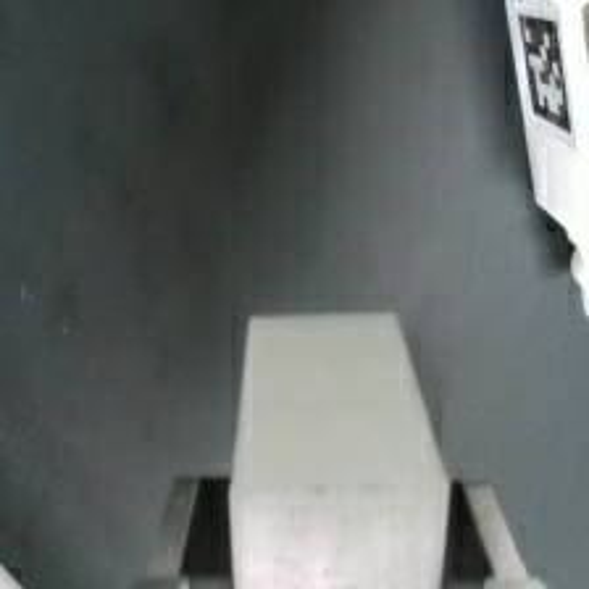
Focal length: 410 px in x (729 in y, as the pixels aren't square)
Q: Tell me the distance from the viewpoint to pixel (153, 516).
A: Looks like 17.3 cm.
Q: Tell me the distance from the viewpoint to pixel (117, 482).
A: Looks like 16.9 cm.
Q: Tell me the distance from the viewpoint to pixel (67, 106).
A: Looks like 13.8 cm.
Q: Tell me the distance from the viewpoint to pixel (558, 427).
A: Looks like 17.9 cm.
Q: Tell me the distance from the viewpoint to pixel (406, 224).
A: Looks like 15.5 cm.
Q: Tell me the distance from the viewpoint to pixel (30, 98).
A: Looks like 13.7 cm.
